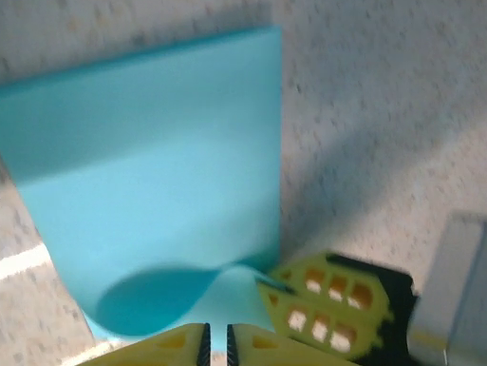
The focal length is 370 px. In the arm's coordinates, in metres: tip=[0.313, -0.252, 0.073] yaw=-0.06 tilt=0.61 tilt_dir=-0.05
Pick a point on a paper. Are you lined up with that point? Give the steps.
Paper: pixel (157, 169)
Where the gripper would land if lowered straight down: (125, 235)
Error right in the image: about 0.016 m
Error up in the image: about 0.023 m
Image right, in the arm's axes = (cos(yaw), sin(yaw)) = (cos(-0.06), sin(-0.06)) = (0.998, -0.060)
Image up, in the arm's axes = (-sin(yaw), cos(yaw)) = (0.060, 0.998)
Move = error right * image right + error up * image up = 0.016 * (0.998, -0.060) + 0.023 * (0.060, 0.998) = (0.017, 0.022) m
Target = tip + move = (0.313, -0.252) + (0.017, 0.022) = (0.330, -0.230) m
Distance to move = sqrt(0.017^2 + 0.022^2) = 0.028 m
Lined up (within 0.02 m)? 0.028 >= 0.02, so no
